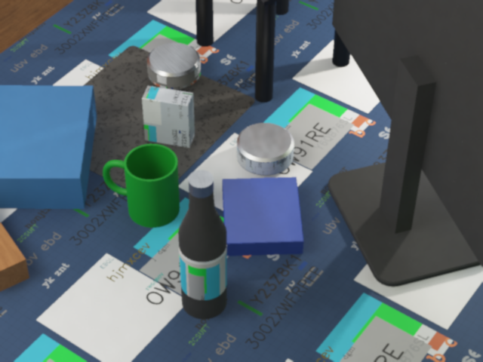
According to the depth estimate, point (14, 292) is 4.9 feet from the camera.
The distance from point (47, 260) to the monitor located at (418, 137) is 1.7 feet.
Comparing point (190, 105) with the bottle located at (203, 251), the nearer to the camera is the bottle located at (203, 251).
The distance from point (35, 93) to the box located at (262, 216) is 1.3 feet.
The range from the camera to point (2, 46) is 10.7 feet.
